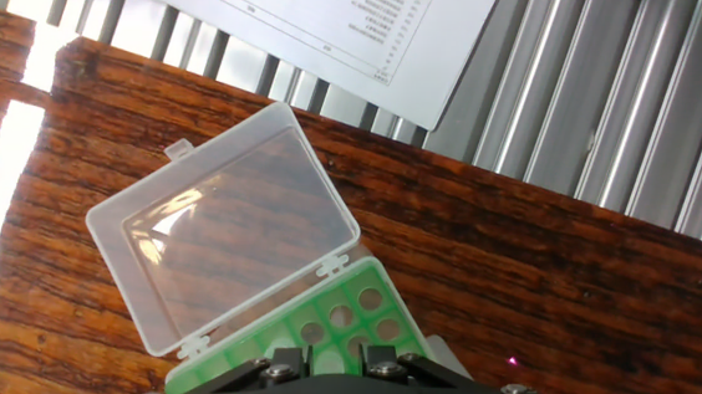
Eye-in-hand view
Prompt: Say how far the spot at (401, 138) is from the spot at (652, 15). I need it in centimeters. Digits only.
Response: 20.4

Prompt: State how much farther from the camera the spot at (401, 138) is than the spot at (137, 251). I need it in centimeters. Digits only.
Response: 8.2

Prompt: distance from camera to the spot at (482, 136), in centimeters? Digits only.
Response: 41.4

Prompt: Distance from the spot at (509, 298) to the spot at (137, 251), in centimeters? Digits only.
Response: 26.0

